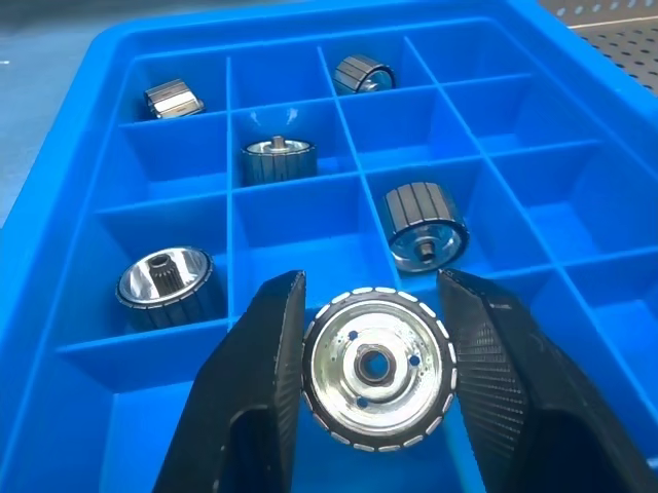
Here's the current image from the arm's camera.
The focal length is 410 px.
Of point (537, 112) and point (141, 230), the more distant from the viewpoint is point (537, 112).
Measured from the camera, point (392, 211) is 161 mm away.
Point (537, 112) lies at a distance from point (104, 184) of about 199 mm.
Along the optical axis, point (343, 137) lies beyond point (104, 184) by 27 mm.
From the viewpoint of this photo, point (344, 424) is 94 mm away.
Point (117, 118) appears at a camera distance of 178 mm.
